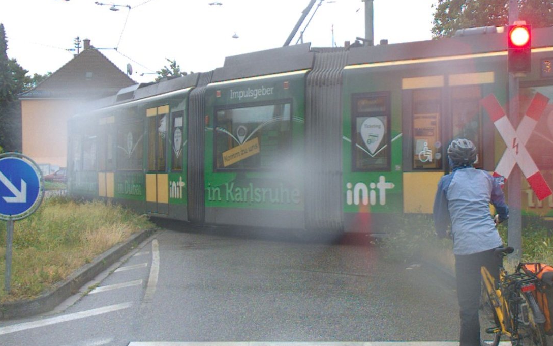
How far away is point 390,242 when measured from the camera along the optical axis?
12.0m

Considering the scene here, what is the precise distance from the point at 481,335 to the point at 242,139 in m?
10.2

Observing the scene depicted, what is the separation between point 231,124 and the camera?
1606cm

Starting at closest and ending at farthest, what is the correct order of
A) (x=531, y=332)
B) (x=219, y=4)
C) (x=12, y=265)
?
(x=531, y=332) < (x=12, y=265) < (x=219, y=4)

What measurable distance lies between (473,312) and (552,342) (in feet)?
2.25

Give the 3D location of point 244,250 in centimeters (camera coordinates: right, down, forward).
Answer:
(-53, 124, 1382)

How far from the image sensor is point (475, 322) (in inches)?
236

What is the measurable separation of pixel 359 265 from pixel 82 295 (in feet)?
13.7

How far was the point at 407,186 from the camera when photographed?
43.8ft

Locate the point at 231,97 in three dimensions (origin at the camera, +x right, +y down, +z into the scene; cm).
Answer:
(-90, -142, 1611)

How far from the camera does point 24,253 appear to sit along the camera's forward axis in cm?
1112

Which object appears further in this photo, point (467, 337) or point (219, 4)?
point (219, 4)

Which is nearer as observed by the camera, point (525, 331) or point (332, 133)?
point (525, 331)

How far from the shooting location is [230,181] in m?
16.1

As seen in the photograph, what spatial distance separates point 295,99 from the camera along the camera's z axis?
14.7 meters

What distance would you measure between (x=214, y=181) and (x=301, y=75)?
311 centimetres

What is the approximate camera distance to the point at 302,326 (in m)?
7.45

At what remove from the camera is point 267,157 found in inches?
602

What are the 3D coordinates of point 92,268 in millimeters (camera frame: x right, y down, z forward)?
(-2356, 1160, 10558)

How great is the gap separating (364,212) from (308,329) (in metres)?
6.52

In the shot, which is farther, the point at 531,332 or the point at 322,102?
the point at 322,102

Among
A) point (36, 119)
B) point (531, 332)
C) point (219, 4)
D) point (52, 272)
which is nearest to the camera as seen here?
point (531, 332)

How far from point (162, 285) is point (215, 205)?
298 inches
